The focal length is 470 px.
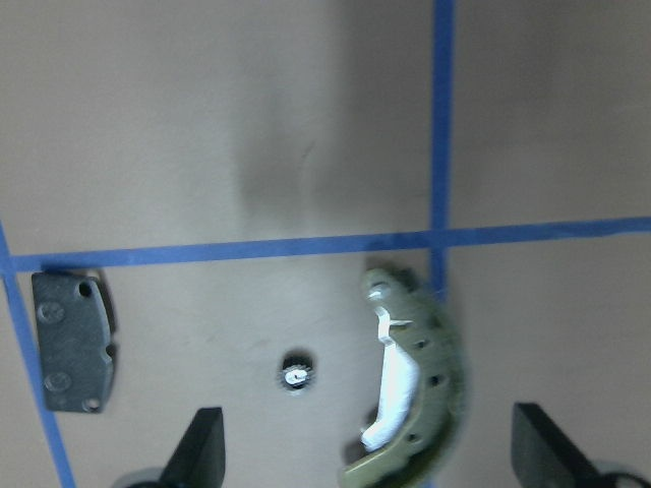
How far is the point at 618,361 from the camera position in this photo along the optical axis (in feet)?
1.013

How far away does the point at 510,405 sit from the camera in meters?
0.318

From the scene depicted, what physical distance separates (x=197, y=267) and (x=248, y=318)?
44 millimetres

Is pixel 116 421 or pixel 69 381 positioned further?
pixel 116 421

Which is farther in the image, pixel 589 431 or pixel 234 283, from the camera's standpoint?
pixel 589 431

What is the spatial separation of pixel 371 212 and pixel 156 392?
0.187 metres

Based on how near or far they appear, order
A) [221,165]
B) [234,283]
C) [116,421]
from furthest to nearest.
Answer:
[116,421]
[234,283]
[221,165]

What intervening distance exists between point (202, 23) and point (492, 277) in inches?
8.56

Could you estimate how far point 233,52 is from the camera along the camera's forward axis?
0.248 m

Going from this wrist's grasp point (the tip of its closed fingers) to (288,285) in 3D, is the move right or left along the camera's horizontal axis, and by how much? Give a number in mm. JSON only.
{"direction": "left", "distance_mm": 37}

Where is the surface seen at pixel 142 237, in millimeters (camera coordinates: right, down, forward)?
(-110, -5, 280)

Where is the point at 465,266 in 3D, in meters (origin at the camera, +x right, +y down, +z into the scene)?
(0.083, 0.013, 0.286)

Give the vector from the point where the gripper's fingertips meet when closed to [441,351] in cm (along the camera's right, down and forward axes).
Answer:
(5.2, 0.2, 10.6)

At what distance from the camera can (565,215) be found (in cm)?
27.7

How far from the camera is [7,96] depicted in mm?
255

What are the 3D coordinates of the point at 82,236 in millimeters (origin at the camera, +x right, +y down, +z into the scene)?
(-146, -6, 281)

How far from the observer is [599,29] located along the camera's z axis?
0.245 m

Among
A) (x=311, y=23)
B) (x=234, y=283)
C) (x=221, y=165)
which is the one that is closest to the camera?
(x=311, y=23)

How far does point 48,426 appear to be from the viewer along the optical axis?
0.323 m

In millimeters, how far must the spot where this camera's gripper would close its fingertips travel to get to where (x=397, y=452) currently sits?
136

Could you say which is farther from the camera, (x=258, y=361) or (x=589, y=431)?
(x=589, y=431)

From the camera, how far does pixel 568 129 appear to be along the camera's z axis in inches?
10.29

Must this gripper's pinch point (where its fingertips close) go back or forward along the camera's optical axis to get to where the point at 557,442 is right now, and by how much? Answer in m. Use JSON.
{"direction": "back", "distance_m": 0.040}

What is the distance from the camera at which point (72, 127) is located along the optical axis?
26.1 centimetres

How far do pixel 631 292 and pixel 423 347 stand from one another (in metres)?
0.140

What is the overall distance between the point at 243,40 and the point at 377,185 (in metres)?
0.106

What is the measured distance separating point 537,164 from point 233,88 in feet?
0.572
